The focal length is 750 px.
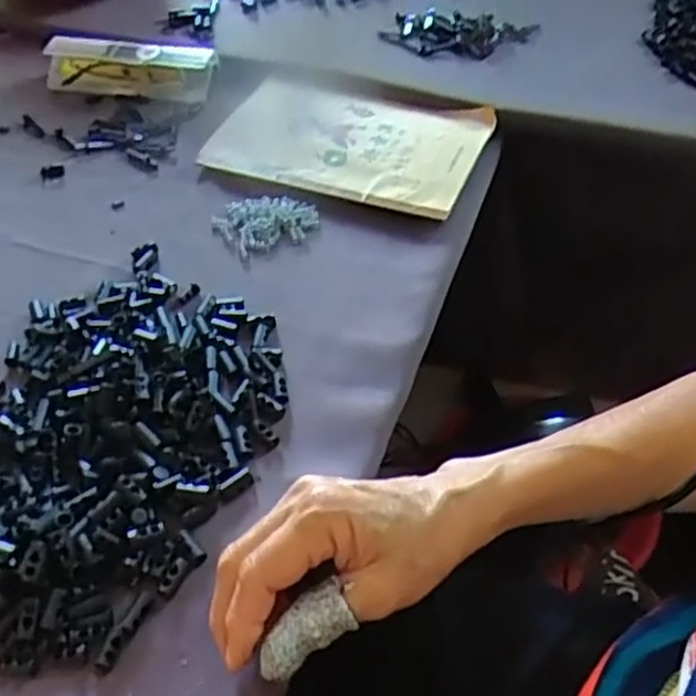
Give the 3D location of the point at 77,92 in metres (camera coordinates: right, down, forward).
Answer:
(-0.249, -0.236, 0.688)

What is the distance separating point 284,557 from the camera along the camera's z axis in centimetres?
30.9

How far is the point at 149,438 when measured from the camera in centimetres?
39.8

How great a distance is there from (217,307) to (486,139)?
281 millimetres

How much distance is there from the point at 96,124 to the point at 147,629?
18.21 inches

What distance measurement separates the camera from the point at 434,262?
1.708ft

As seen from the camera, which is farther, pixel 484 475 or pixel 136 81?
pixel 136 81

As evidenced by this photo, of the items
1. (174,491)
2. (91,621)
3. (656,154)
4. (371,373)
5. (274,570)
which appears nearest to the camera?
(274,570)

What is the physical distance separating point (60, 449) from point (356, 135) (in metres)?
0.350

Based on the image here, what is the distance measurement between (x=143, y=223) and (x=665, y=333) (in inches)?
20.19

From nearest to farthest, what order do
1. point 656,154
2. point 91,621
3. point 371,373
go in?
1. point 91,621
2. point 371,373
3. point 656,154

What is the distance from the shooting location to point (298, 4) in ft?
2.528

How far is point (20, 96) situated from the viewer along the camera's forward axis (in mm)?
689

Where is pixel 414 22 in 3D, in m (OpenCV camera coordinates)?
(0.067, -0.325, 0.745)

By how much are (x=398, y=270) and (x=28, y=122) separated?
388mm

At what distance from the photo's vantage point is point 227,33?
0.709 metres

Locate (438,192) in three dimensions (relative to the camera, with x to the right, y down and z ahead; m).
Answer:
(0.067, -0.116, 0.558)

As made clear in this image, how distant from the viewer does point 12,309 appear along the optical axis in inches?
19.73

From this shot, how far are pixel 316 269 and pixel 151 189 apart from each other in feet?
0.538

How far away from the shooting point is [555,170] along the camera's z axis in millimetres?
671

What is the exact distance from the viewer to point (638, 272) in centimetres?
72.8

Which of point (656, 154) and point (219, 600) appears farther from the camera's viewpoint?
point (656, 154)

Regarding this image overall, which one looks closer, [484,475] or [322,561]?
[322,561]
